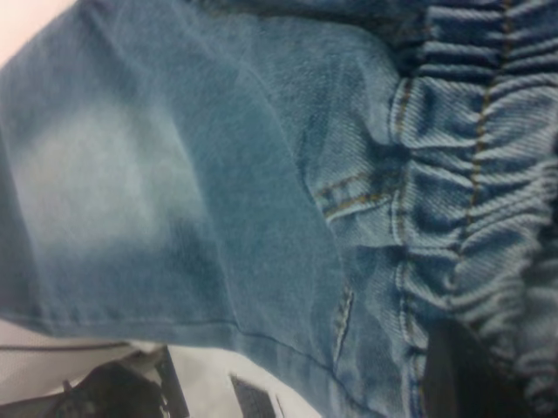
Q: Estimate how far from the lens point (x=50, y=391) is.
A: 2.62 meters.
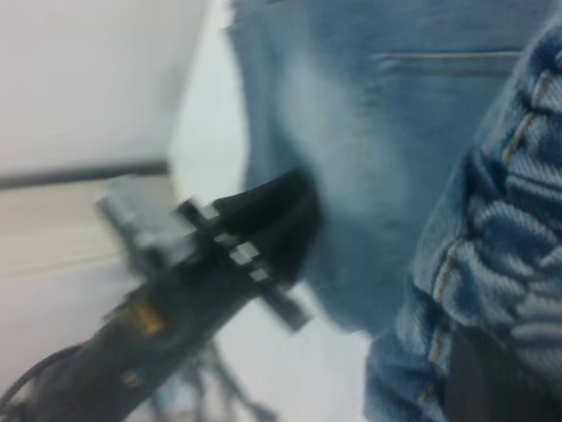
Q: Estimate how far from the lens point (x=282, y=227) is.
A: 0.39 meters.
